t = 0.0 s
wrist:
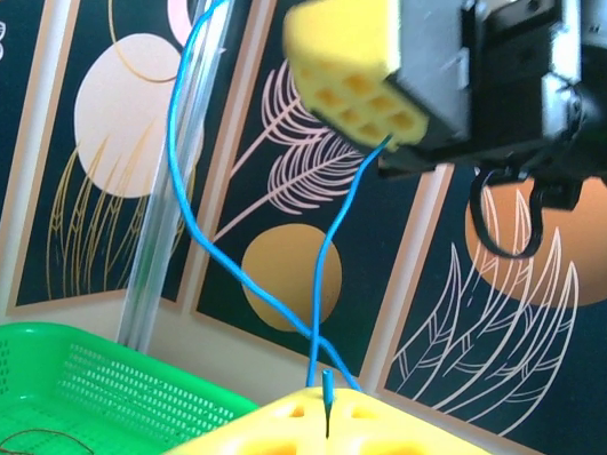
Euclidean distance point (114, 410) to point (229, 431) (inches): 23
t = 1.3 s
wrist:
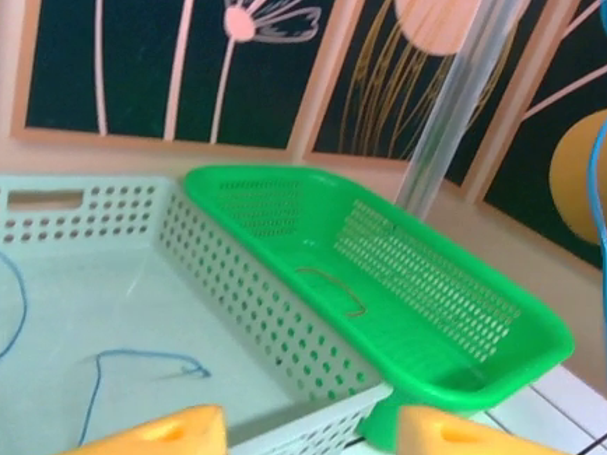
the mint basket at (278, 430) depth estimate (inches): 12
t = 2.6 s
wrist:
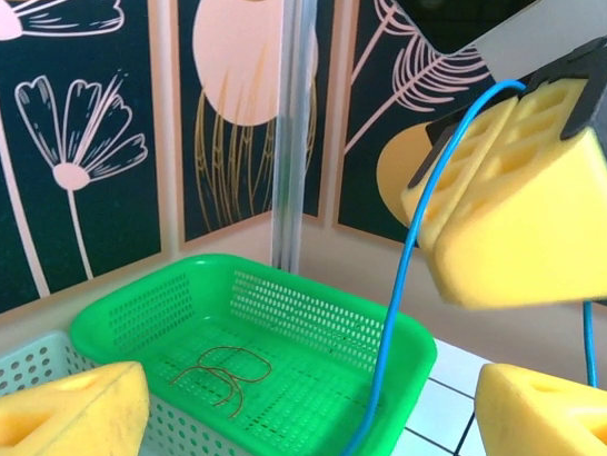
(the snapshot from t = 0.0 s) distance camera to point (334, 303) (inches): 28
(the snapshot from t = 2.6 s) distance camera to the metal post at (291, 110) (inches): 30
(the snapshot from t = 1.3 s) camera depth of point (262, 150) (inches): 27
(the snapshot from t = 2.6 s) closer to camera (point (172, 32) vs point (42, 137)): point (42, 137)
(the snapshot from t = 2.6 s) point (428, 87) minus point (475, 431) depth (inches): 5
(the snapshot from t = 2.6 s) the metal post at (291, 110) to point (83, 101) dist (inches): 14
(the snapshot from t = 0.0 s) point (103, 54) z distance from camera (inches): 25
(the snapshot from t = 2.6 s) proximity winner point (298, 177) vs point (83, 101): point (83, 101)
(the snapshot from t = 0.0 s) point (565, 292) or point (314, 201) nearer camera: point (565, 292)
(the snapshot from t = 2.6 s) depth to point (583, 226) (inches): 3
